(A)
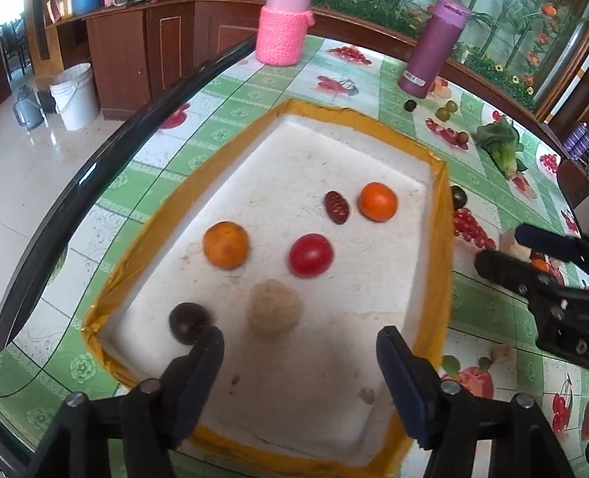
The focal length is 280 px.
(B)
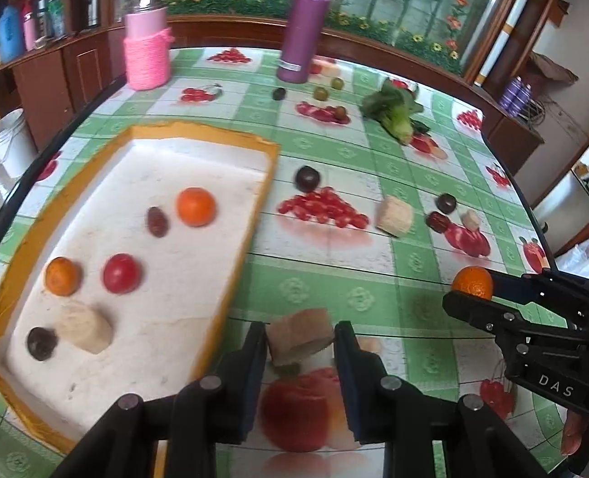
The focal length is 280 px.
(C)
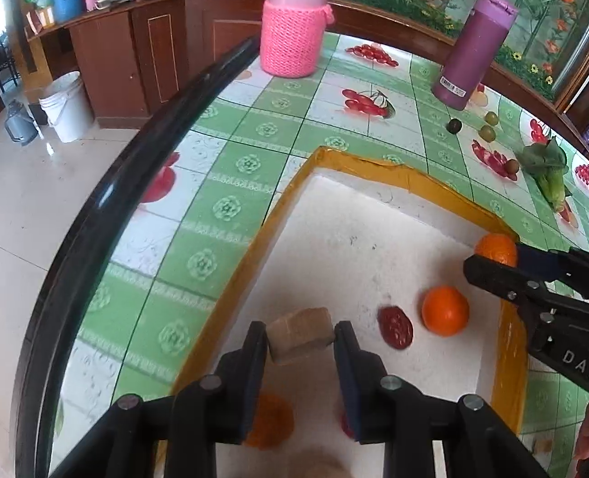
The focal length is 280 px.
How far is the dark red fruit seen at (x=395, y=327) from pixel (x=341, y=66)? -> 37.3 cm.
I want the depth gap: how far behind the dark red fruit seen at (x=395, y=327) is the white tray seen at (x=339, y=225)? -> 4.8 cm.
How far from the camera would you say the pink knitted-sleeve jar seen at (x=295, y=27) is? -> 25.0 cm.
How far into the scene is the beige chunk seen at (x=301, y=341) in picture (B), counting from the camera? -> 10.3 cm.
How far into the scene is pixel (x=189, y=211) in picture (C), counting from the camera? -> 19.7 cm.
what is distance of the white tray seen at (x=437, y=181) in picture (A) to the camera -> 25.0 cm.
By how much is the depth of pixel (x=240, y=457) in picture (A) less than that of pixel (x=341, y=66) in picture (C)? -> 26.1 cm.
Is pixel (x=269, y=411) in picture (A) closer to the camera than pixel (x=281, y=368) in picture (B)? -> Yes.
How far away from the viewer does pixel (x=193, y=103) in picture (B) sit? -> 36.2 cm.
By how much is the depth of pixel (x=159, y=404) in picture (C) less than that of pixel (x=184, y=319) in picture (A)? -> 8.4 cm.
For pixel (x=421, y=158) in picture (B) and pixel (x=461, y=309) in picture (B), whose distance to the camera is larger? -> Pixel (x=421, y=158) in picture (B).
